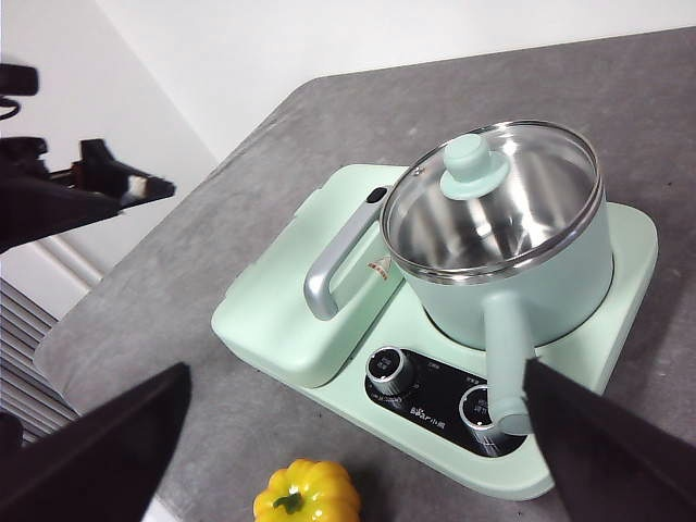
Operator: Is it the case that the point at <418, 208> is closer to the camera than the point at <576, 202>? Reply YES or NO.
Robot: NO
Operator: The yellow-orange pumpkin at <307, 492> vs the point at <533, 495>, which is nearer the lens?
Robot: the point at <533, 495>
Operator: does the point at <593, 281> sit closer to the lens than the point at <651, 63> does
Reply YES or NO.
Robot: YES
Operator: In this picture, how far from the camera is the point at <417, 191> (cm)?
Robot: 39.9 cm
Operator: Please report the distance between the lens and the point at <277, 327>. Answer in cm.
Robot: 44.0 cm
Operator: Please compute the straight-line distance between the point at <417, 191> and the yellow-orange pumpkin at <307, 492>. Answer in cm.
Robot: 24.4 cm
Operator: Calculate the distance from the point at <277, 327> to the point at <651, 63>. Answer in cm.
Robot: 55.0 cm
